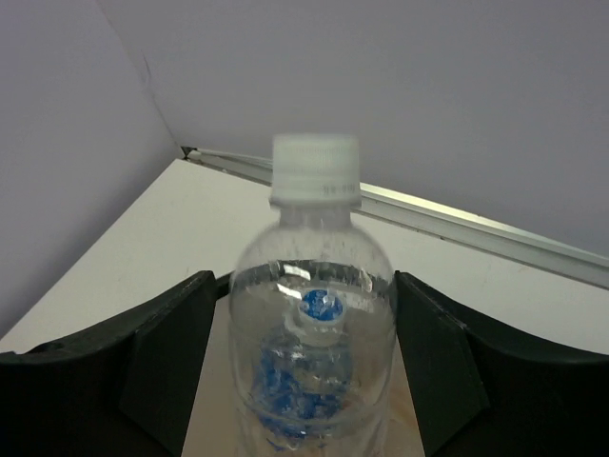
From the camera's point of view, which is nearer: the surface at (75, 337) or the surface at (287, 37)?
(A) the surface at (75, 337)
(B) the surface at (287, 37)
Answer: A
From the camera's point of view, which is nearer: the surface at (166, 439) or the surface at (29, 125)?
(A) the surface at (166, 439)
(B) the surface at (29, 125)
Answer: A
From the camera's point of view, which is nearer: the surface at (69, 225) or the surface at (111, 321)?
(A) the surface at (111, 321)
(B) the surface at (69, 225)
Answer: A
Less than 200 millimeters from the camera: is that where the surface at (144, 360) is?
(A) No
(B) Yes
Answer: B
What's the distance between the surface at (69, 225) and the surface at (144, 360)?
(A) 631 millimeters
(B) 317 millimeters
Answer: A
